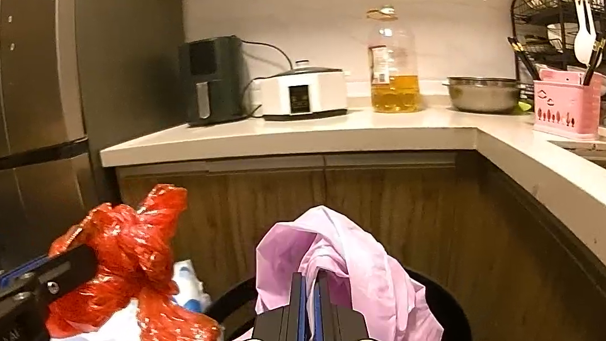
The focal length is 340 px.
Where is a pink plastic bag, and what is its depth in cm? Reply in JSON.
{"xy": [368, 285], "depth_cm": 12.3}
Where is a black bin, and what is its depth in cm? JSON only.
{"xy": [452, 318], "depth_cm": 25.6}
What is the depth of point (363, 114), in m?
0.96
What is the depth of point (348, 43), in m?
1.14
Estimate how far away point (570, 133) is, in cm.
49.8
